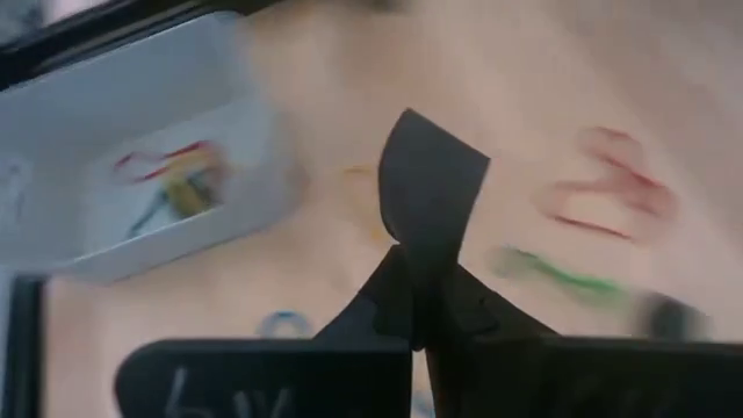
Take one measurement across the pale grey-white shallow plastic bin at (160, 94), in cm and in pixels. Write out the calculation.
Physical size ≈ 15.1 cm
Opposite edges: (89, 59), (163, 261)
Size in the image = √((163 - 89)² + (261 - 59)²) = 215 px
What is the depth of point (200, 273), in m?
0.280
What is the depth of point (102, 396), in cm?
25.8
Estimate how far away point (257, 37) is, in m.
0.361
